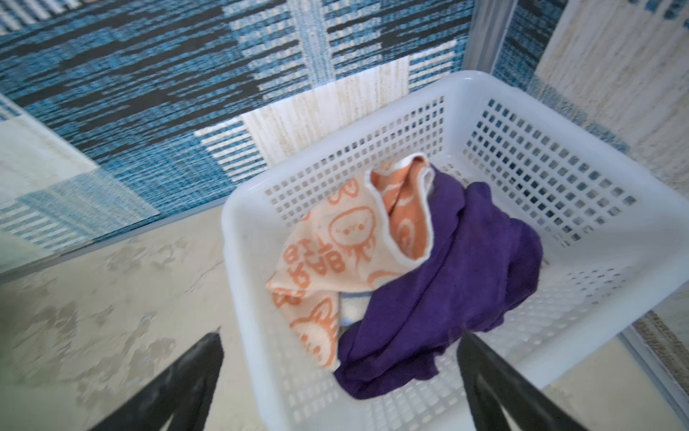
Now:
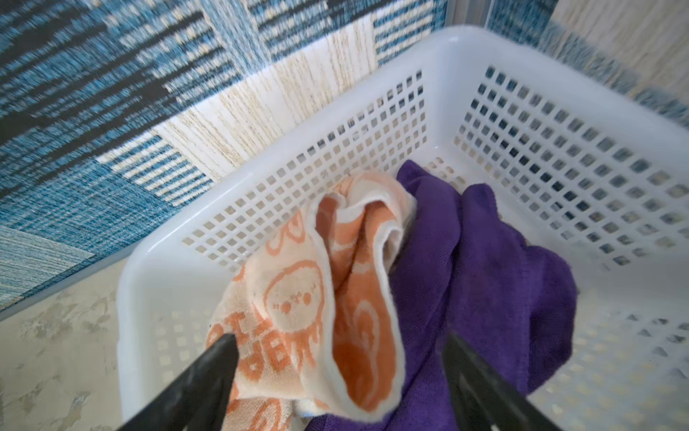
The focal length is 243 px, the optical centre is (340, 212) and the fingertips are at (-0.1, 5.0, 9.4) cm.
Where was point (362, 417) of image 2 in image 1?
[410, 263]
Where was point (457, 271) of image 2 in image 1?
[461, 223]
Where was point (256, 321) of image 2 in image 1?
[319, 246]
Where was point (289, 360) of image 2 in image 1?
[345, 267]
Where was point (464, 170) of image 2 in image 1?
[468, 174]
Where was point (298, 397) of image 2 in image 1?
[350, 290]
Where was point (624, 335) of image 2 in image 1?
[571, 284]
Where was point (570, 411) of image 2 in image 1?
[527, 330]
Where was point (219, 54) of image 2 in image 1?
[301, 69]
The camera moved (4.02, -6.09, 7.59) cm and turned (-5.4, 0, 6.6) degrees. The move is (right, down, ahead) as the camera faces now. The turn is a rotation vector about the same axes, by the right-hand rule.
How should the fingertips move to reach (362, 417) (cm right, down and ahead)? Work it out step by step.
Same point in image 1: (410, 263)
Lens distortion: small
Corrected for the turn = (410, 263) rotated by (5.4, 0, -6.6) degrees = (413, 231)
Shift in y = 231 − 417 = -186 px
Pixels from centre = 231 − 212 = 19 px
Depth = (focal length × move down − pixels from centre × move ahead) ÷ shift = (243 × (-6.09) − 19 × 7.59) ÷ (-186) = (-1479.87 − 144.21) ÷ (-186) = -1624.08 ÷ (-186) = 8.7 cm
Right of the camera ≈ 0.8 cm
Down from the camera ≈ 6.9 cm
From the fingertips = (right, down, depth) − fingertips = (0.8, 6.9, 8.7) − (-0.1, 5.0, 9.4) = (0.9, 1.9, -0.7) cm
Between the fingers? maybe
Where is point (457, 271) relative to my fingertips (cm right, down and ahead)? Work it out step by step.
Same point in image 1: (461, 223)
Lens distortion: small
Corrected for the turn = (461, 223) rotated by (5.4, 0, -6.6) degrees = (460, 186)
Shift in y = 186 − 271 = -85 px
Pixels from centre = 186 − 212 = -26 px
Depth = (focal length × move down − pixels from centre × move ahead) ÷ shift = (243 × (-6.09) − (-26) × 7.59) ÷ (-85) = (-1479.87 − (-197.34)) ÷ (-85) = -1282.53 ÷ (-85) = 15.1 cm
Right of the camera ≈ 7.3 cm
Down from the camera ≈ 3.4 cm
From the fingertips = (right, down, depth) − fingertips = (7.3, 3.4, 15.1) − (-0.1, 5.0, 9.4) = (7.4, -1.6, 5.7) cm
Between the fingers? no
